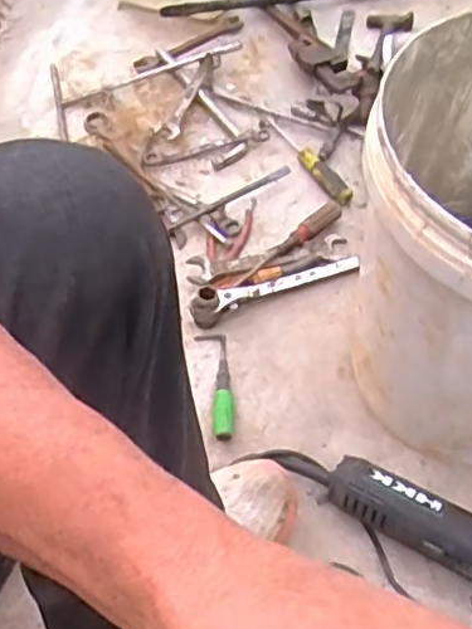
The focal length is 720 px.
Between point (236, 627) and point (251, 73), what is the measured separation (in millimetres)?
996

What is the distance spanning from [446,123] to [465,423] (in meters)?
0.289

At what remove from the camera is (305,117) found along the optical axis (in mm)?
1002

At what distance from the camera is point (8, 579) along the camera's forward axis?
28.06 inches

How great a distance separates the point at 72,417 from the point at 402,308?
0.425 metres

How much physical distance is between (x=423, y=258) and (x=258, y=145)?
0.526 metres

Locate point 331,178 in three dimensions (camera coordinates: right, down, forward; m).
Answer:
(0.126, -0.179, 0.942)

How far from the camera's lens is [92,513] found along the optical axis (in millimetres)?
210

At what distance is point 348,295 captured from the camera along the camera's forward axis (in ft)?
2.860

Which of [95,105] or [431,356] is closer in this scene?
[431,356]

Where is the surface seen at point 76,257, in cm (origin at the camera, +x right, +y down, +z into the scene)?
(-6.9, -2.5, 31.4)

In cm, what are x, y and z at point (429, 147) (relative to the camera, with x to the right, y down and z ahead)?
(19.4, -16.7, 71.5)

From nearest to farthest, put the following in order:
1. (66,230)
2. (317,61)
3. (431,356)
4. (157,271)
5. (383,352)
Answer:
(66,230) → (157,271) → (431,356) → (383,352) → (317,61)

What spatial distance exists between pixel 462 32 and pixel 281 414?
42.2cm

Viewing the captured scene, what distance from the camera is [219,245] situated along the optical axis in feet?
3.006

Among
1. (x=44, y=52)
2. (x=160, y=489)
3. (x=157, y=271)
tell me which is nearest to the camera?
(x=160, y=489)

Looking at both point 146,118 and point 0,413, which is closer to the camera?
point 0,413

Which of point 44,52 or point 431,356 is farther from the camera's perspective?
point 44,52

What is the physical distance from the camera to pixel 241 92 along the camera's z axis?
1.054m

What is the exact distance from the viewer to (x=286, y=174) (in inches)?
37.63

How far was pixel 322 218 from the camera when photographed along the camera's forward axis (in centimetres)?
90.1

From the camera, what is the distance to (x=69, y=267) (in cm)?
31.3

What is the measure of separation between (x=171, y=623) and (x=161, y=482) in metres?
0.042
